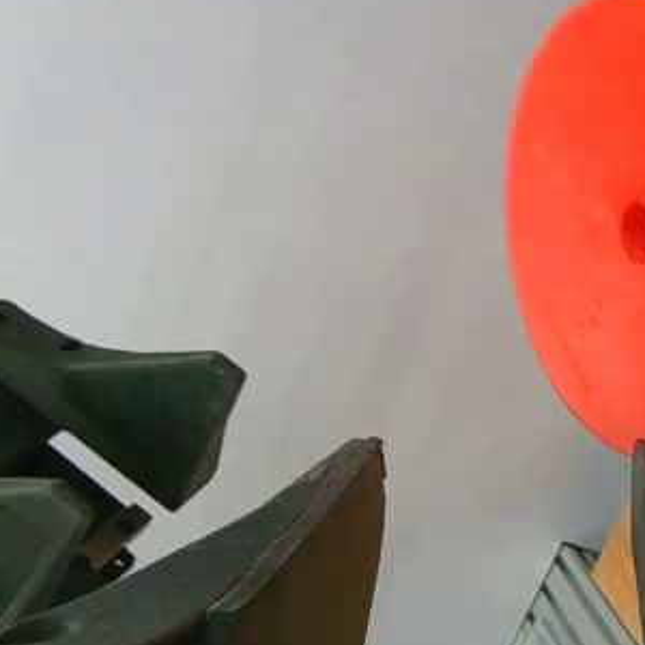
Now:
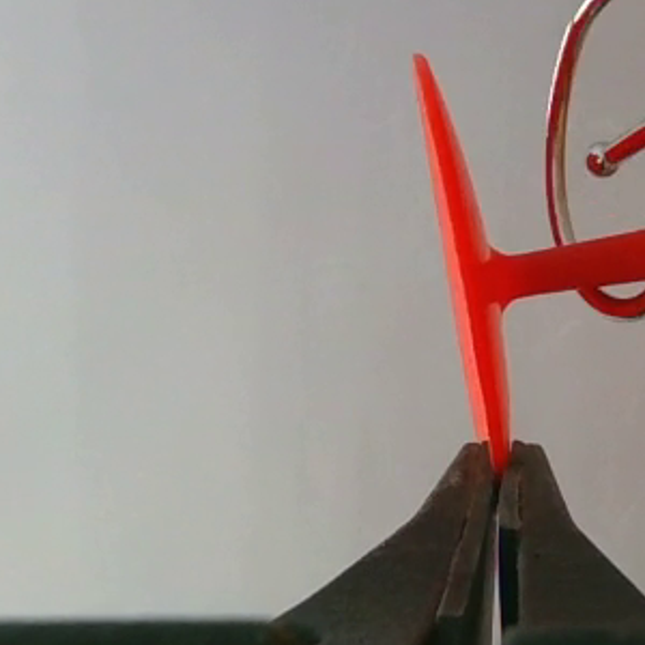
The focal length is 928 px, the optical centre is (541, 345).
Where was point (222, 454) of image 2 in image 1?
[138, 231]
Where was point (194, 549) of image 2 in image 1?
[77, 310]
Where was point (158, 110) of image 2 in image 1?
out of view
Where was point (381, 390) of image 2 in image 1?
[311, 230]
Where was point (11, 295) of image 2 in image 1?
out of view
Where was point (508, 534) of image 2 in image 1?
on the gripper
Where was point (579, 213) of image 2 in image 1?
hidden
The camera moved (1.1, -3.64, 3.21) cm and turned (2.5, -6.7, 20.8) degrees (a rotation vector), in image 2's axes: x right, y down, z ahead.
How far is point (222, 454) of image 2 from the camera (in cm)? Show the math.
Same point in image 1: (138, 231)
Lens distortion: small
Without the rotation = (138, 231) rotated by (-2.5, 6.7, -20.8) degrees = (253, 400)
Disparity in y = 400 - 454 = -54 px
Pixels from centre = 400 - 345 = 55 px
Depth = (focal length * move down - pixels from centre * move ahead) / disparity = (928 * (-3.64) - 55 * 3.21) / (-54) = (-3377.92 - 176.55) / (-54) = -3554.47 / (-54) = 65.8 cm
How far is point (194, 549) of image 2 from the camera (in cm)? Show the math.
Same point in image 1: (77, 310)
Lens distortion: small
Without the rotation = (77, 310) rotated by (-2.5, 6.7, -20.8) degrees = (226, 491)
Disparity in y = 491 - 549 = -58 px
Pixels from centre = 491 - 345 = 146 px
Depth = (focal length * move down - pixels from centre * move ahead) / disparity = (928 * (-3.64) - 146 * 3.21) / (-58) = (-3377.92 - 468.66) / (-58) = -3846.58 / (-58) = 66.3 cm
